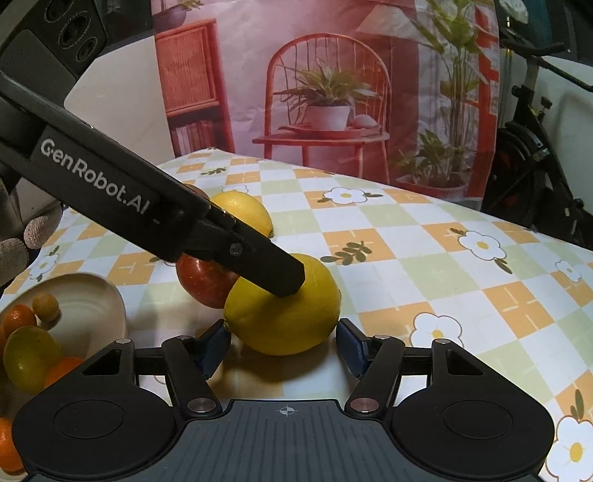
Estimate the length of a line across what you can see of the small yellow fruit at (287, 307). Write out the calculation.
True size: about 5.5 cm
Edges: (232, 332), (336, 285)
Size in pixels = sqrt((336 - 232)^2 + (332 - 285)^2) = 114 px
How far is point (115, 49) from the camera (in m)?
0.793
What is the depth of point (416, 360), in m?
0.085
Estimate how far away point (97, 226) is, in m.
0.344
